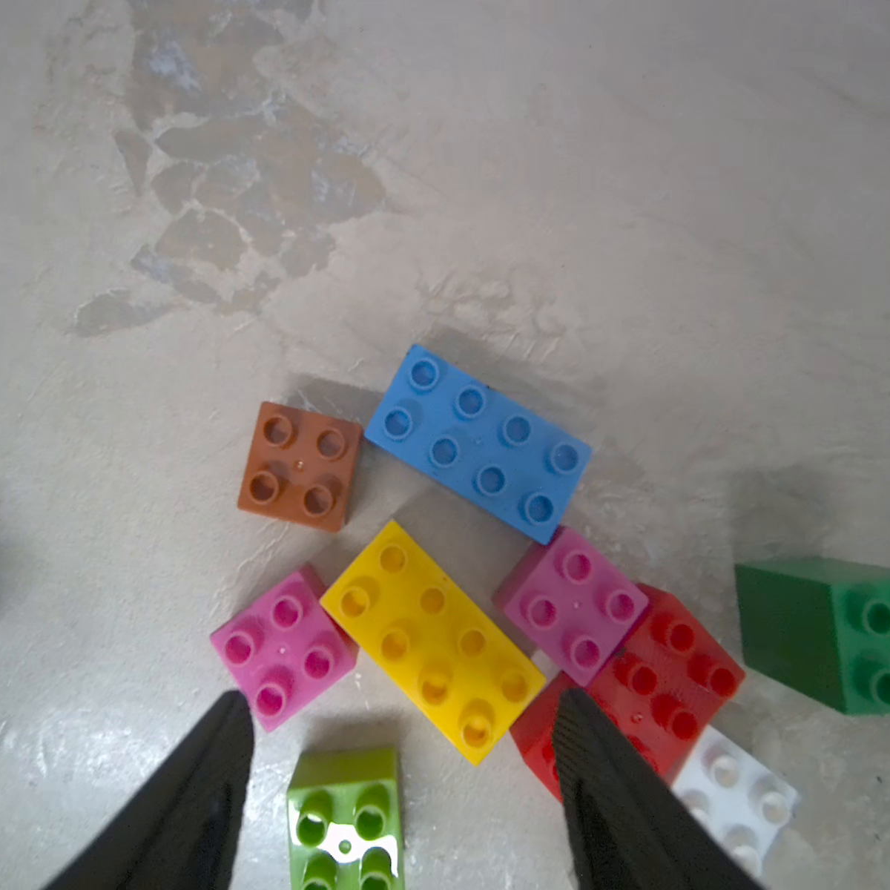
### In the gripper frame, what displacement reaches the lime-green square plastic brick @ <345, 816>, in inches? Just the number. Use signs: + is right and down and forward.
[-0.7, 2.6, 0.8]

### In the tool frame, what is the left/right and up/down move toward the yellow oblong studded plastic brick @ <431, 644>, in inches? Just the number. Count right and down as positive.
[0.3, 1.2]

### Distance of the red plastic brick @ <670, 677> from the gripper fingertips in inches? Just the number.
3.9

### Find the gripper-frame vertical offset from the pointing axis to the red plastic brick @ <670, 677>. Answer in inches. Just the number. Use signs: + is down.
1.5

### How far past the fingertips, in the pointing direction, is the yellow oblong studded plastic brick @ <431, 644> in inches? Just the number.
1.8

